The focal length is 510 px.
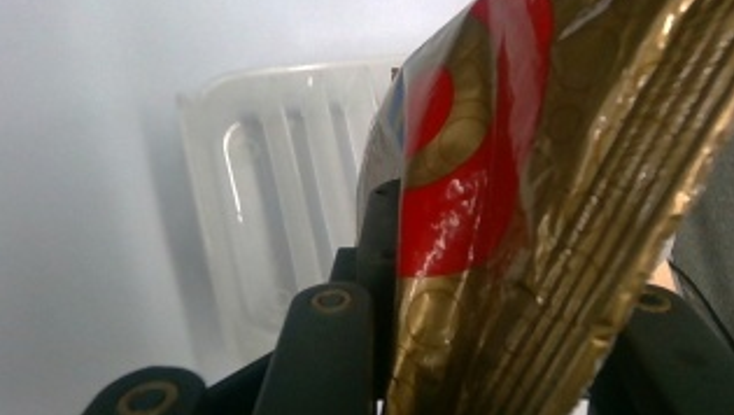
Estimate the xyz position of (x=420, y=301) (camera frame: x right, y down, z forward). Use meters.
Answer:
(0.008, 0.013, 0.070)

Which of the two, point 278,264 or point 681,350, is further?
point 278,264

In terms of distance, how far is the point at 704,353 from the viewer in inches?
2.43

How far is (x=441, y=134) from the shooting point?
0.072 m

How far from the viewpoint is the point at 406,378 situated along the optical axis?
71 millimetres

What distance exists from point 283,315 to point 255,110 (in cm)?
11.9

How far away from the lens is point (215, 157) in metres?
0.291

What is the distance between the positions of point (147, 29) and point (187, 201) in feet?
0.325

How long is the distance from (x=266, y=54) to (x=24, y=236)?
156mm

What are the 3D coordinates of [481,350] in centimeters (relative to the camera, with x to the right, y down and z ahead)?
(1.5, 1.9, 6.5)

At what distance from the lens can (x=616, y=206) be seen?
2.10 inches

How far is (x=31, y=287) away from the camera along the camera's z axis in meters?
0.264

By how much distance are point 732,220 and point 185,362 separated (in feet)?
4.410

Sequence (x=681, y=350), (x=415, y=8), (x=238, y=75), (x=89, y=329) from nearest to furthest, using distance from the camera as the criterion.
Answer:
1. (x=681, y=350)
2. (x=89, y=329)
3. (x=238, y=75)
4. (x=415, y=8)

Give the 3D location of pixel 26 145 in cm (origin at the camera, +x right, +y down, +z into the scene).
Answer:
(-17.0, -3.1, 26.9)

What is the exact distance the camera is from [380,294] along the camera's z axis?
8.3cm

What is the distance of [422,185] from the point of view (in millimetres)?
72

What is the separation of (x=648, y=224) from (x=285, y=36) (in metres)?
0.288

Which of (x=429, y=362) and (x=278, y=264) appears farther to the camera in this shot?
(x=278, y=264)

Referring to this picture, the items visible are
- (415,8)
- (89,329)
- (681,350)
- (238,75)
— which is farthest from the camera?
(415,8)

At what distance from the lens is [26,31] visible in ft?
0.902

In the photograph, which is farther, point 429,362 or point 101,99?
point 101,99

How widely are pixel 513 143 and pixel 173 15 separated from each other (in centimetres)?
28.1
